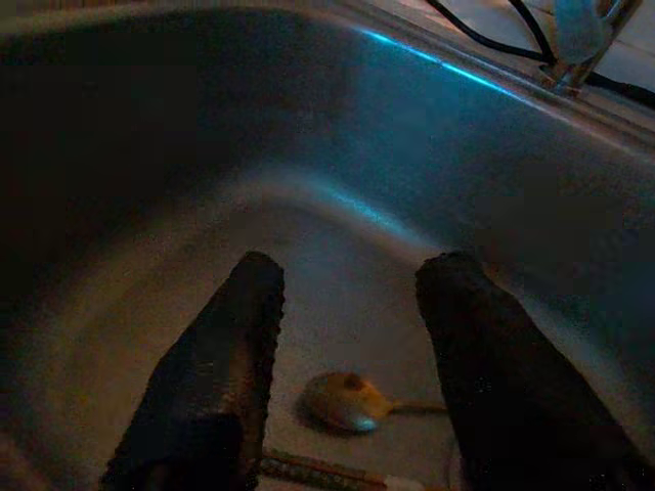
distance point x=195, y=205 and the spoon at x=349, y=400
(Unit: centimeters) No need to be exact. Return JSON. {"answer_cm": 20}
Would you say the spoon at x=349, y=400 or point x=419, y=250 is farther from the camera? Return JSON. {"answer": "point x=419, y=250"}
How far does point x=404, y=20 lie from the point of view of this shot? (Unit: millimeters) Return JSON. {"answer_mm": 345}
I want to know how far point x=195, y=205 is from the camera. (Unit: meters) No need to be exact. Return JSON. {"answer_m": 0.34}
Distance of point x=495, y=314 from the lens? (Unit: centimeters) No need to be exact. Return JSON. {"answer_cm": 7}
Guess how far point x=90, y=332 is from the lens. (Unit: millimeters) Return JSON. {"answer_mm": 272}
